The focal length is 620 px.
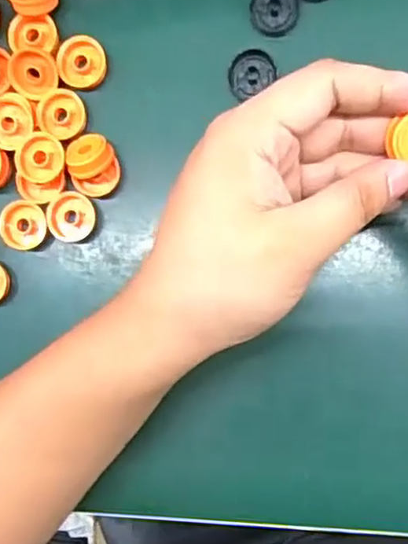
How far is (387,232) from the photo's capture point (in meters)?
0.324

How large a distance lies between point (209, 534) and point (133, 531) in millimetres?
69

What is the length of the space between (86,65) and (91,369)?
0.578ft

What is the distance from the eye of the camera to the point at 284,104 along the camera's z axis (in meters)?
0.232

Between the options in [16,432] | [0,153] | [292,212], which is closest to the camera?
[292,212]

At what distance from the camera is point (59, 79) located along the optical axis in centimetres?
33.9

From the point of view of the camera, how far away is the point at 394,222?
324 millimetres

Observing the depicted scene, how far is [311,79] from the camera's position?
0.769 feet

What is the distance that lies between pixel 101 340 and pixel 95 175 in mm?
114

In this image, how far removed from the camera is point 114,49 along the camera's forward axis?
348 millimetres

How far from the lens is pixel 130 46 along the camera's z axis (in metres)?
0.349

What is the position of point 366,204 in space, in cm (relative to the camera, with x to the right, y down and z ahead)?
(6.2, -2.6, 24.3)

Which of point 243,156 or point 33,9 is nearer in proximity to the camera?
point 243,156

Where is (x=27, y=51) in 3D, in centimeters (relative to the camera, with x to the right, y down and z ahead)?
(-9.1, -11.3, 33.4)

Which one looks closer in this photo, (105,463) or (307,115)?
(307,115)

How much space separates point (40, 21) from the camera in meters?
0.340

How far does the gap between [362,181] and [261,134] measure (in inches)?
1.71

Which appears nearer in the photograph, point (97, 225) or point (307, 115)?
point (307, 115)

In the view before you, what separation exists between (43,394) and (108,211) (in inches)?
4.92

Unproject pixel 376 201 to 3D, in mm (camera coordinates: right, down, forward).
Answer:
(67, -27, 246)

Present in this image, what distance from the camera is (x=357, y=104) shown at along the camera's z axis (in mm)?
242

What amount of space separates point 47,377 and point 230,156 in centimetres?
11.5

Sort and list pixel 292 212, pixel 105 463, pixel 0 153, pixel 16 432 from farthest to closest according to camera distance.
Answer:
1. pixel 0 153
2. pixel 105 463
3. pixel 16 432
4. pixel 292 212
